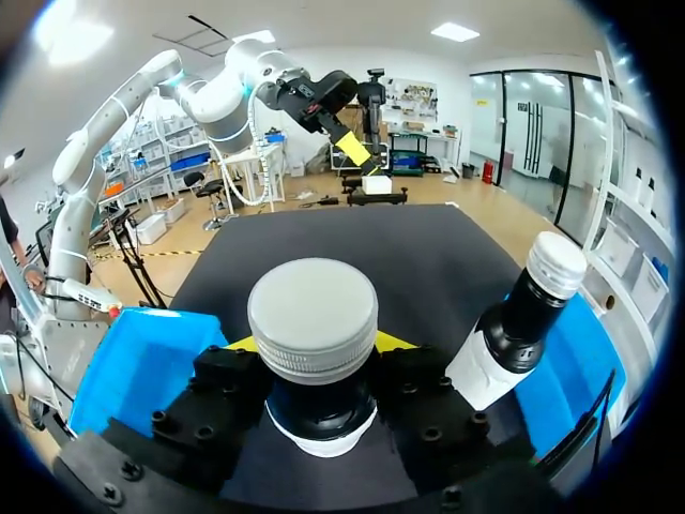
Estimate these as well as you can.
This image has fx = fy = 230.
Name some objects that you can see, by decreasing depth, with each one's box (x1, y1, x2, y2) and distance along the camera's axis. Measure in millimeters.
1. small white box: [290, 162, 305, 177], 3771 mm
2. blue plastic bin: [170, 152, 211, 171], 3294 mm
3. red fire extinguisher: [482, 162, 493, 184], 3278 mm
4. white storage bin: [163, 198, 185, 225], 2479 mm
5. small white box: [362, 175, 392, 195], 2365 mm
6. black stool: [183, 171, 224, 231], 2185 mm
7. white storage bin: [136, 213, 167, 245], 2074 mm

